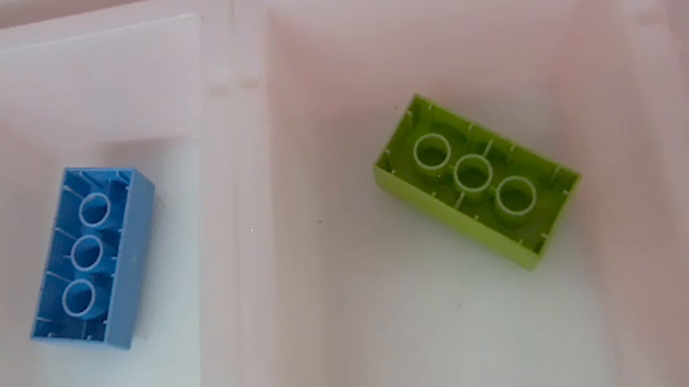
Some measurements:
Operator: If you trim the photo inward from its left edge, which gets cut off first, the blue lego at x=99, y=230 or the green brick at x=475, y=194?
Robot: The blue lego
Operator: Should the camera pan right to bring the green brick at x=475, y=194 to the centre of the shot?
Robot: Yes
